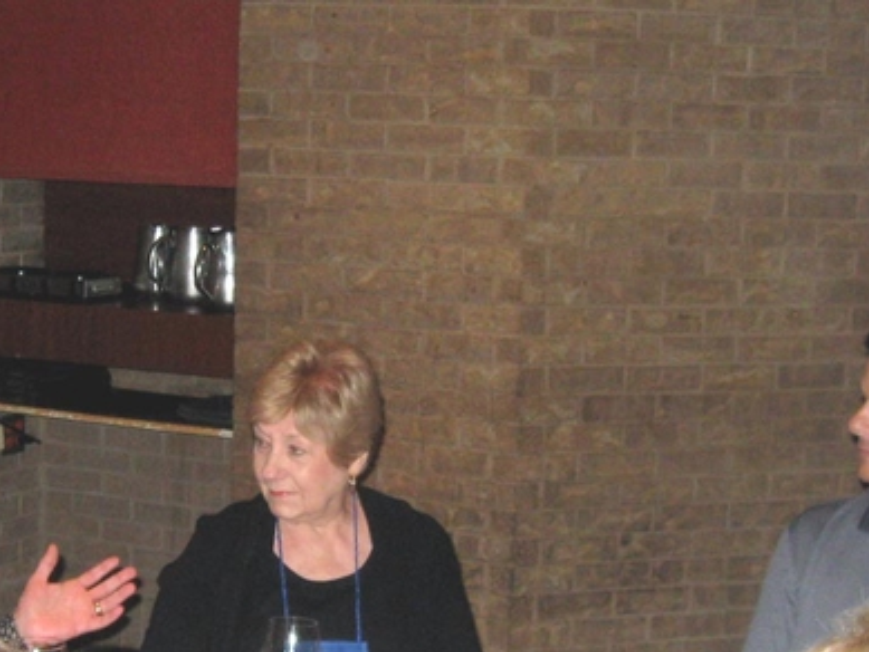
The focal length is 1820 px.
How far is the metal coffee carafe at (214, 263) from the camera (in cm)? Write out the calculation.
Edge pixels: (214, 227), (214, 306)
Real size ≈ 25.5 cm
Size in pixels = 306 - 227 = 79 px
Depth = focal length · real size / size in pixels = 1820 · 25.5 / 79 = 587.5 cm
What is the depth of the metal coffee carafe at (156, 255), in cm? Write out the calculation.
Edge pixels: (159, 223), (147, 294)
Real size ≈ 24.1 cm
Size in pixels = √((159 - 147)² + (294 - 223)²) = 72 px
Depth = focal length · real size / size in pixels = 1820 · 24.1 / 72 = 609.2 cm
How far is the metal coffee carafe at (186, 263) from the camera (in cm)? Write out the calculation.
Edge pixels: (187, 225), (183, 302)
Real size ≈ 25.3 cm
Size in pixels = √((187 - 183)² + (302 - 225)²) = 77 px
Depth = focal length · real size / size in pixels = 1820 · 25.3 / 77 = 598.0 cm
